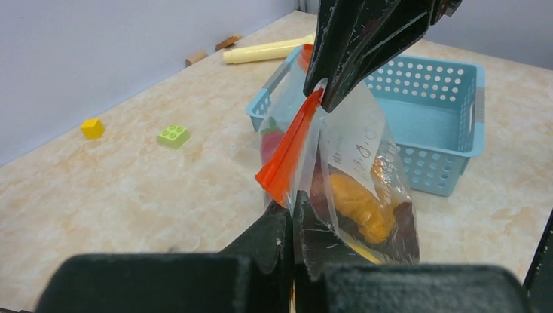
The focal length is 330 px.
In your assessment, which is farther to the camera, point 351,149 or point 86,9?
point 86,9

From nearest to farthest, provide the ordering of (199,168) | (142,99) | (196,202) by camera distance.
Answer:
(196,202)
(199,168)
(142,99)

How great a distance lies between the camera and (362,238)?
0.204 meters

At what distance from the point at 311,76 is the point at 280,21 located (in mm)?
754

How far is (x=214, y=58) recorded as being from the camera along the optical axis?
76.1 cm

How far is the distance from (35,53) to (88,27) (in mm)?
96

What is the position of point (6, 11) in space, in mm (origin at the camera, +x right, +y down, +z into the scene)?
(-415, -223, 516)

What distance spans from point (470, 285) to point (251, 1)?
2.974 feet

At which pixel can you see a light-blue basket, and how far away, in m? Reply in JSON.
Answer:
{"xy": [449, 103], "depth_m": 0.515}

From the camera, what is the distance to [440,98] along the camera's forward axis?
1.704 feet

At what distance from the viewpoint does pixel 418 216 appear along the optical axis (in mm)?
391

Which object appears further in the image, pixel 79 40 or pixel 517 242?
pixel 79 40

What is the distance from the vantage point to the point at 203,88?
669 mm

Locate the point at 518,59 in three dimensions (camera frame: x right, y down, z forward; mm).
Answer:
(506, -203, 649)

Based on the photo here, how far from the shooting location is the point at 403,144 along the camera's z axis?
0.367 meters

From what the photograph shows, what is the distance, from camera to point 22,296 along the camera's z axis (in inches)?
15.20

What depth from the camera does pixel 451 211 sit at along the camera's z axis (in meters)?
0.390

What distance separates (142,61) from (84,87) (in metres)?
0.124
